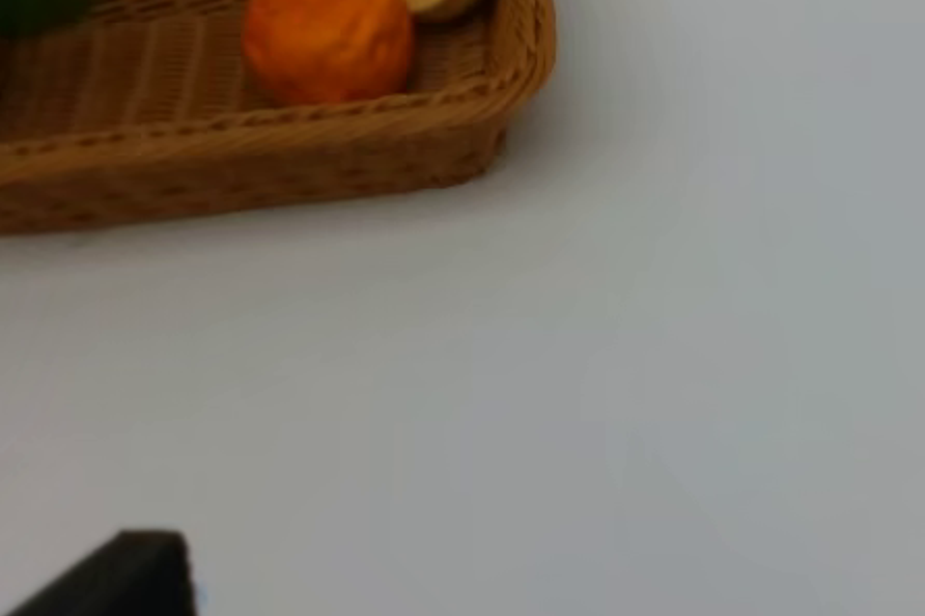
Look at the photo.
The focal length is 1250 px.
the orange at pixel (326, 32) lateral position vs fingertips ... Left 11.8 cm.
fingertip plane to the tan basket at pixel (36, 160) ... 35.8 cm.
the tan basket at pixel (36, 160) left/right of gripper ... Left.
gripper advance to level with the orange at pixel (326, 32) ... 42.6 cm.
